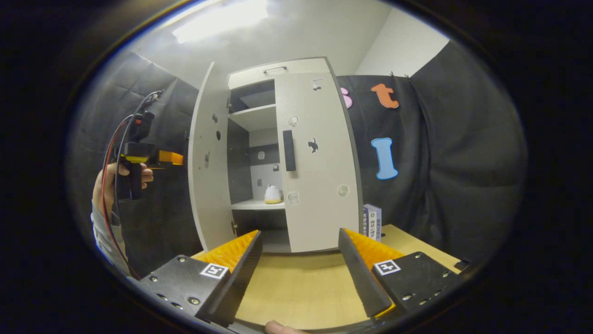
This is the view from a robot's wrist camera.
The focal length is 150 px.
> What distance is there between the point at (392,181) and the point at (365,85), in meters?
0.858
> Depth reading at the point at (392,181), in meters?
0.875
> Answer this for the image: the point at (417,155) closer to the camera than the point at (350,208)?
no
